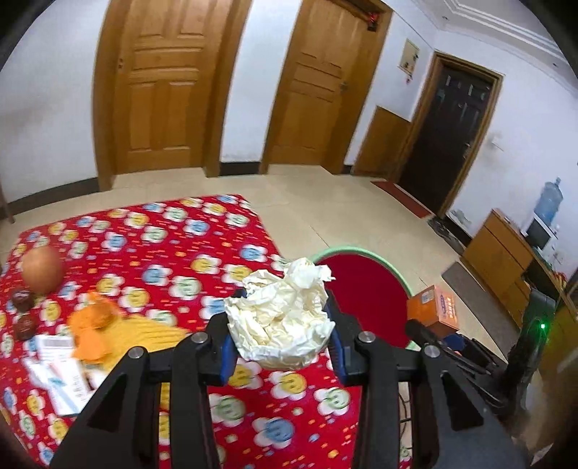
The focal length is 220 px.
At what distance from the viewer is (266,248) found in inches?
13.65

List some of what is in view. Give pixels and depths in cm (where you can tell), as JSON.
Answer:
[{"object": "bin", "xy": [365, 253], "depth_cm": 42.7}, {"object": "orange carton", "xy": [435, 305], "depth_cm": 17.6}, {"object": "brown egg-shaped ball", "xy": [42, 269]}, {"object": "red flowered tablecloth", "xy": [173, 253], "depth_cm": 29.9}]

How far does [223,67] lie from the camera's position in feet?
3.69

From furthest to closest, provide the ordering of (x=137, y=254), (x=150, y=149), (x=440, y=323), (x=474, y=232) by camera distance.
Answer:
(x=474, y=232)
(x=150, y=149)
(x=137, y=254)
(x=440, y=323)

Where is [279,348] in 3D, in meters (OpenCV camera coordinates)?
(-0.002, 0.040, 0.073)

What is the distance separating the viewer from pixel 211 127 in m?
1.43

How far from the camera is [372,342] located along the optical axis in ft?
0.23

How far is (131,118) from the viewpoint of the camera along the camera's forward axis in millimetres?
1180

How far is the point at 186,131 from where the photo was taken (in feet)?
4.87

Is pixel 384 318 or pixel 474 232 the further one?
pixel 474 232

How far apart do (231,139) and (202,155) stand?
0.33 meters

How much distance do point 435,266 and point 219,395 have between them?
177.4 centimetres

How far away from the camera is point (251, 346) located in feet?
0.24

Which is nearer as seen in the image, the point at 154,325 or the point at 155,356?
the point at 155,356

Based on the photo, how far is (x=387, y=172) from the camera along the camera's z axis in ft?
8.89

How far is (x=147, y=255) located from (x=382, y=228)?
170.9 cm

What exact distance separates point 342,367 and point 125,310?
0.869 ft

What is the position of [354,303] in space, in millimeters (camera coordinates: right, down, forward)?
(163, 154, 500)
